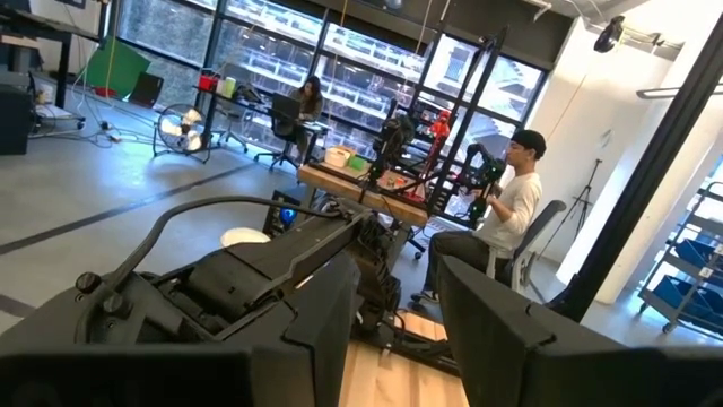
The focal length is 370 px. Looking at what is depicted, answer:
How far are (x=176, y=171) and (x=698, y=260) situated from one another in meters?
5.333

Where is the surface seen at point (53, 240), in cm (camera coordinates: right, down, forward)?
(-173.4, 18.6, 202.3)

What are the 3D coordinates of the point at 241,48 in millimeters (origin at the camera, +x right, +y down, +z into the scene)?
(-1533, -1986, 4550)

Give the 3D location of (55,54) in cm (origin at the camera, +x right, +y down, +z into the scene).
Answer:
(-301.4, -148.9, 354.5)

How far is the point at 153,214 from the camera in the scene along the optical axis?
266.4 cm

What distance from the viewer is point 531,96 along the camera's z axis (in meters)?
4.429

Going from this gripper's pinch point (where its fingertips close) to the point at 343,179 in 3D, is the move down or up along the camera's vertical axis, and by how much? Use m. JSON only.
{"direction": "up", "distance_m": 0.175}

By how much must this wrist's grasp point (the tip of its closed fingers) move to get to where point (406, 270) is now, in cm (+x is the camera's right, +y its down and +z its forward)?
(33.7, 50.4, 290.1)

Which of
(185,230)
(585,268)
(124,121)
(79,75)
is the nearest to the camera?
(585,268)

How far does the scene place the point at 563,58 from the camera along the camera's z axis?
402.0 cm

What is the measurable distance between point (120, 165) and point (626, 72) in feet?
16.896

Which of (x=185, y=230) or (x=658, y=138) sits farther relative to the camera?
(x=185, y=230)

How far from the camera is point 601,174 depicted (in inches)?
161.06

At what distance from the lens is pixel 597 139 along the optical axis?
4039mm

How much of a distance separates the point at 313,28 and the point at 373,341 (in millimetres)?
4442

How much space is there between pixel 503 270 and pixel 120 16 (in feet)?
17.680

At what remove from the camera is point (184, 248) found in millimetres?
2378

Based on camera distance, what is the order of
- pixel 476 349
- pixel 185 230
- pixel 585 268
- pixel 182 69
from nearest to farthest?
pixel 476 349, pixel 585 268, pixel 185 230, pixel 182 69

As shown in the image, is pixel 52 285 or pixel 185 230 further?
pixel 185 230

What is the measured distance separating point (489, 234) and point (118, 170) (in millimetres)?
3083

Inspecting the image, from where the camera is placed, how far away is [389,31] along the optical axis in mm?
4365

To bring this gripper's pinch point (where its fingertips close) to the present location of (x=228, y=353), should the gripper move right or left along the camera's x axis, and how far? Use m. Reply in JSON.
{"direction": "left", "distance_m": 0.023}

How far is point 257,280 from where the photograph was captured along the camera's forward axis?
0.290 m

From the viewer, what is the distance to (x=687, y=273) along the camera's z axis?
3748mm

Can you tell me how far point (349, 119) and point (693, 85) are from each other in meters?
4.120

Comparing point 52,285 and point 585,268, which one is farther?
point 52,285

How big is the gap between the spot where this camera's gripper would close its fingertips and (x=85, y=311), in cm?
17.5
